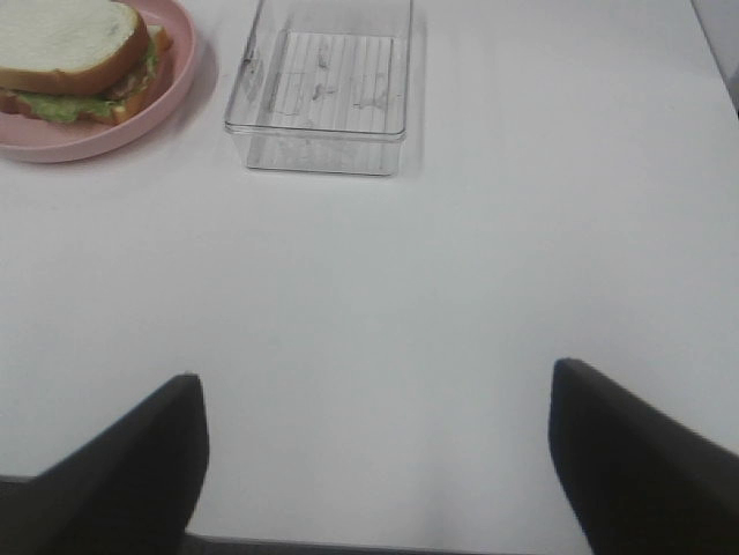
Along the tool axis, the white bread slice near (62,46) sits beyond the tool tip by 374 mm.
Taken left-right from the claw, the white bread slice near (62,46) is located 225 mm left.
